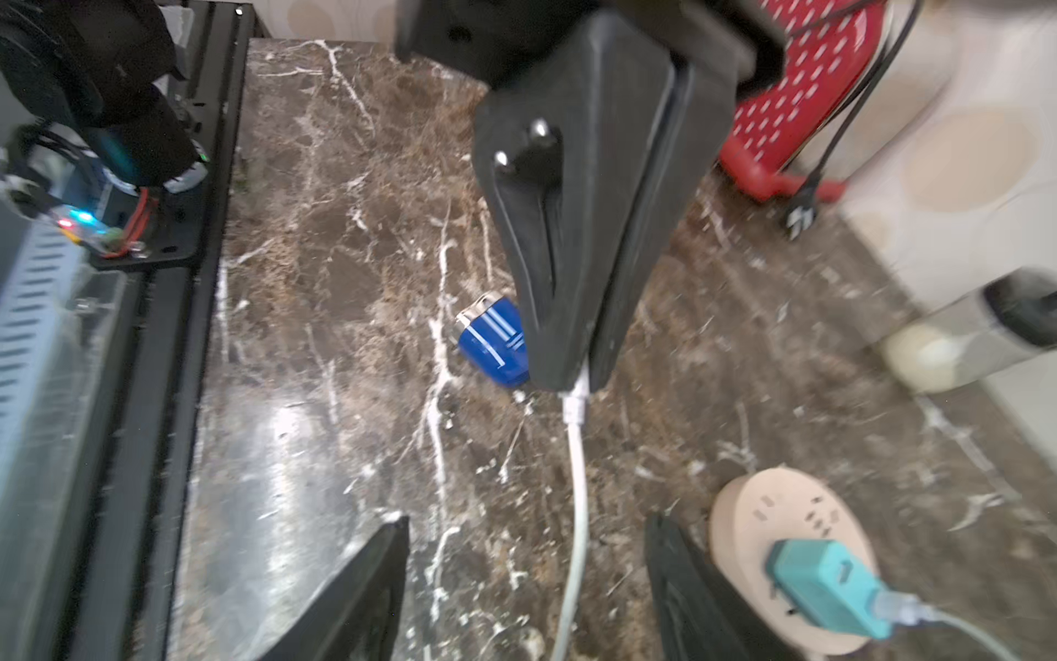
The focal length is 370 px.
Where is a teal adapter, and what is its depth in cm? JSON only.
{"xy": [831, 586], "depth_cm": 19.5}
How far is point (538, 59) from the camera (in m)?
0.089
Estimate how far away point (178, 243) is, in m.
0.295
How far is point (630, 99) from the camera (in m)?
0.078
